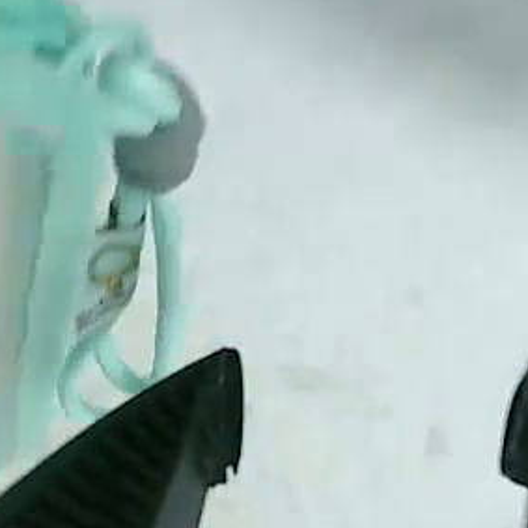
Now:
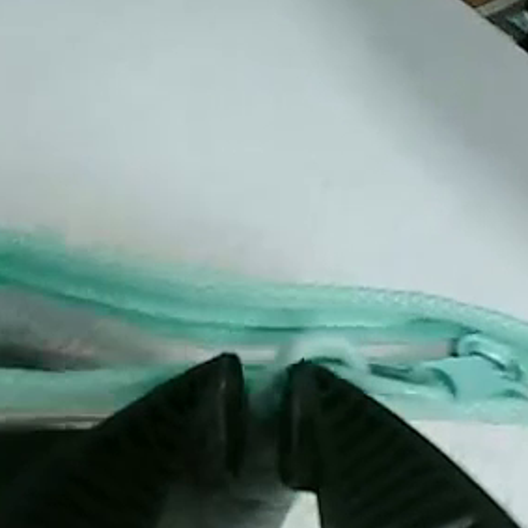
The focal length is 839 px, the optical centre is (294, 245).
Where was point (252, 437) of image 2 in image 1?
moved
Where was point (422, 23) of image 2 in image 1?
out of view
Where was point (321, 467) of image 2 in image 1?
on the gripper
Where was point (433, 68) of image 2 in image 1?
out of view
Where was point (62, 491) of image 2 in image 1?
on the gripper
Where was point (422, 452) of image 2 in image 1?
on the gripper
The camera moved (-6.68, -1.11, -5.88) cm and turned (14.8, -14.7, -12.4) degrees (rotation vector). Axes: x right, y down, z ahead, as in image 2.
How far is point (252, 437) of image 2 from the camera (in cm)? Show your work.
Same point in image 1: it moved, so can't triangulate
Depth ≈ 14.2 cm
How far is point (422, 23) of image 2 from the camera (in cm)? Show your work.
Same point in image 1: out of view, so can't triangulate
Depth ≈ 53.3 cm
